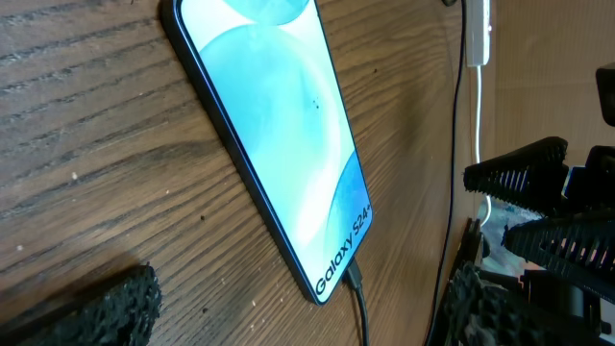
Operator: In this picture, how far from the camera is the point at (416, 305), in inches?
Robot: 13.4 in
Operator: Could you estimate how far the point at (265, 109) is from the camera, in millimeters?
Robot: 122 mm
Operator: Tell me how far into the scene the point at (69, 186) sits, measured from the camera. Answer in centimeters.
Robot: 7.8 cm
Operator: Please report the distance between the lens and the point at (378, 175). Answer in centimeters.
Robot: 23.4 cm
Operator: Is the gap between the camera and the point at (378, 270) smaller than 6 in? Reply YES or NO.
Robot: NO
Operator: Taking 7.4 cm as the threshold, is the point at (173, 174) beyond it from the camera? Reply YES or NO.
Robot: YES
